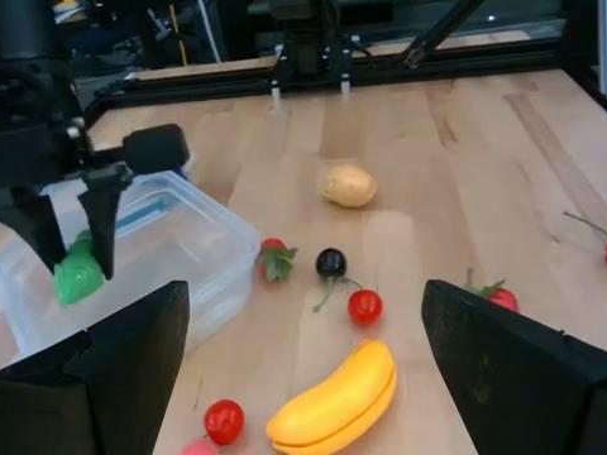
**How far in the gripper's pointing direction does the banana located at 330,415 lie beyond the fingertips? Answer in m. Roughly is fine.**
0.08 m

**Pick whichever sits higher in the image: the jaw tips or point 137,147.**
point 137,147

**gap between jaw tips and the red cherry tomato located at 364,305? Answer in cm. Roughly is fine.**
20 cm

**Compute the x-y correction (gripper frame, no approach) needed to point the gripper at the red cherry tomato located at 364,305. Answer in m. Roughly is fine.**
0.06 m right / 0.10 m down

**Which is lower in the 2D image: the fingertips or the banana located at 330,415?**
the banana located at 330,415

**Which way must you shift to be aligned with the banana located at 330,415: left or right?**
right

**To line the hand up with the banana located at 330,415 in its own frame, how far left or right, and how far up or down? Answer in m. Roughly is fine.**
0.03 m right / 0.12 m down

